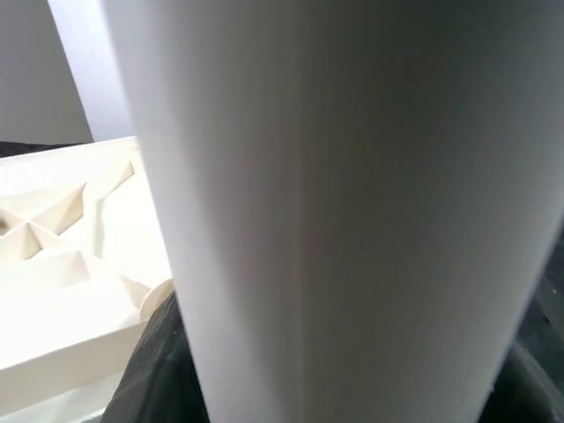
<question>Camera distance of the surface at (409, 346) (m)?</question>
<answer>0.055</answer>
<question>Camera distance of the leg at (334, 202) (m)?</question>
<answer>0.045</answer>
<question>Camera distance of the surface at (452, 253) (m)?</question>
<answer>0.050</answer>
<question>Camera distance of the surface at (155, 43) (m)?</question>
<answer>0.044</answer>
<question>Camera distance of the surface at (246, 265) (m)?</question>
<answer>0.051</answer>
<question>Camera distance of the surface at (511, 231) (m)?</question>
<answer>0.052</answer>
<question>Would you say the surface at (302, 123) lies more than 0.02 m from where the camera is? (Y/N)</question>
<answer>Y.</answer>
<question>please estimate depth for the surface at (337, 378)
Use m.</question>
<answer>0.055</answer>
